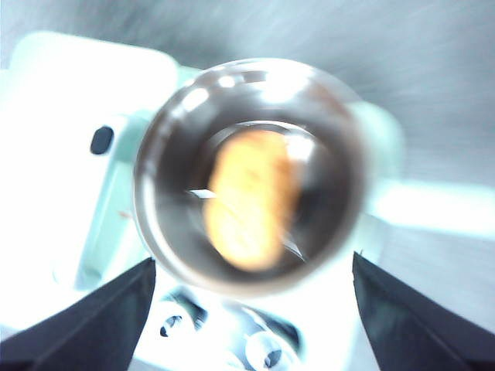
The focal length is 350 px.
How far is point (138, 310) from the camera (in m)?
0.107
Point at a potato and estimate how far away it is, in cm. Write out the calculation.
Pixel: (253, 179)
Opposite edges: (233, 265), (268, 131)
Size in pixels = √((268 - 233)² + (265 - 131)²) = 138 px
Physical size ≈ 9.0 cm
Distance from the camera = focal length · physical size / size in pixels = 350 · 9.0 / 138 = 22.8 cm
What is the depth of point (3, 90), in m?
0.314
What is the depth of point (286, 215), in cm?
22.6
